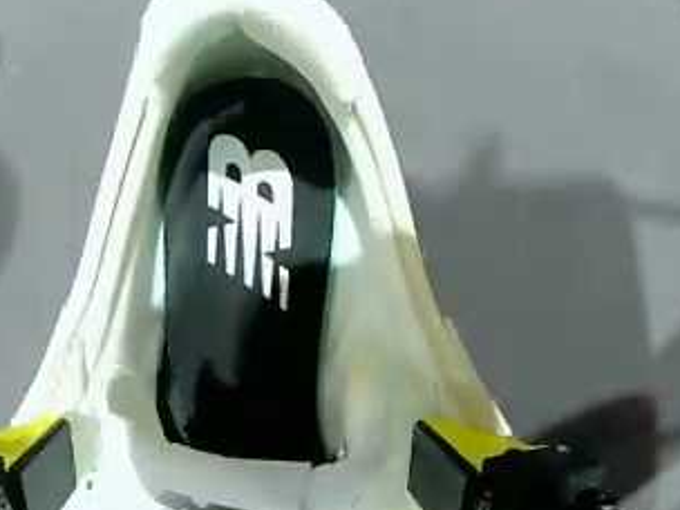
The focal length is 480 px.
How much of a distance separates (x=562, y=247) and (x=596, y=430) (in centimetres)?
9.9

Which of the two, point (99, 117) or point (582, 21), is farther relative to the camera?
point (582, 21)

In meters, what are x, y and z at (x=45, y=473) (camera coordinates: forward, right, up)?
(0.076, -0.059, -0.046)

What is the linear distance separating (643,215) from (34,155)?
31.4 centimetres

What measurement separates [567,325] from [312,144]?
0.15m

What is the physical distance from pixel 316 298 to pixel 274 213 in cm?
3.3

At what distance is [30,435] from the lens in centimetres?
7.8

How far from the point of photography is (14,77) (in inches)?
7.53

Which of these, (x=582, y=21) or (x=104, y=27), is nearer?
(x=104, y=27)

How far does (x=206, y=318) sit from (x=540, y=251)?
15.3 centimetres

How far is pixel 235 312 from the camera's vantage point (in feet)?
0.54

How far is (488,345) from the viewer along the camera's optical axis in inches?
8.19

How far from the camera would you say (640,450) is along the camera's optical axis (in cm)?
21.5

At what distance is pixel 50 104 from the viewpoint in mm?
193

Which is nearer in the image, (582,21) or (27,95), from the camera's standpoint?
(27,95)

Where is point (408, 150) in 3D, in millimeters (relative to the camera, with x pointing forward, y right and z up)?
(207, 31, 46)

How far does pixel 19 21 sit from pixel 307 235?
0.20m

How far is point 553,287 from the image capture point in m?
0.21

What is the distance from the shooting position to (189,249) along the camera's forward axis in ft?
0.54

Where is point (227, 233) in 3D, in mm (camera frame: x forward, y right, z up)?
(165, -40, 8)

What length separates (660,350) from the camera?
217 millimetres
